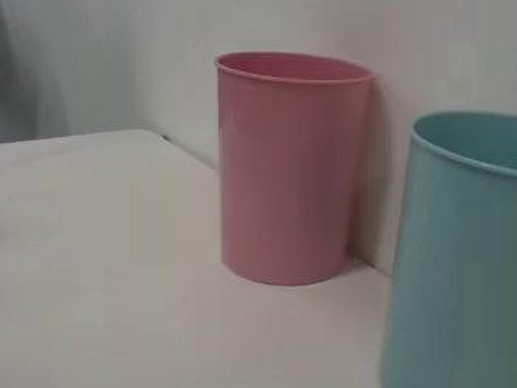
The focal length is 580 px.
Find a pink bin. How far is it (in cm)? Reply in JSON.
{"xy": [287, 175], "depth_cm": 57.6}
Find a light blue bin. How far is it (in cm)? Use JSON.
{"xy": [498, 292], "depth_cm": 38.0}
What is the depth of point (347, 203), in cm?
63.0
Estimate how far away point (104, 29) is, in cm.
108.6
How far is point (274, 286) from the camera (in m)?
0.64
